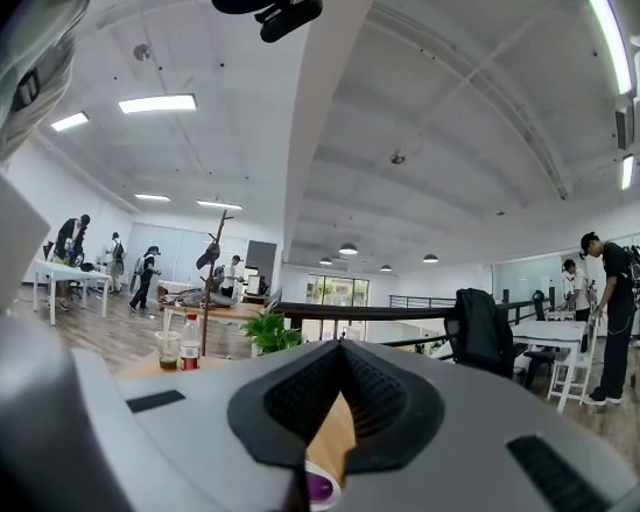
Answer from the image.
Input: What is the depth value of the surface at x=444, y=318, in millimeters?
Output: Roughly 1077 mm from the viewpoint.
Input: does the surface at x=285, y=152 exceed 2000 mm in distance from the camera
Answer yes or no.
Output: yes
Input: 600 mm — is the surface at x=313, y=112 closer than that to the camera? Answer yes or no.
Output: no
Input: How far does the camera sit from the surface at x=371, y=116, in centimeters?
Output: About 209.7 cm.
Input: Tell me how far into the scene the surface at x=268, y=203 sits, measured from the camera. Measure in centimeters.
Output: The surface at x=268, y=203 sits about 538.0 cm away.
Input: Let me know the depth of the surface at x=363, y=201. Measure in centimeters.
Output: 449.7 cm.
